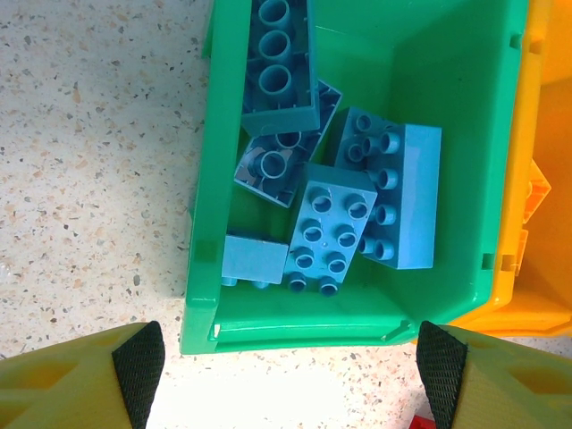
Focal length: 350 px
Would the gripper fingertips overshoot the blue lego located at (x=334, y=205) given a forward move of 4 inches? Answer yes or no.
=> yes
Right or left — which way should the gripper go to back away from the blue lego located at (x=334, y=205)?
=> left
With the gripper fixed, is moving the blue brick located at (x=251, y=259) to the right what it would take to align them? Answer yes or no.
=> yes
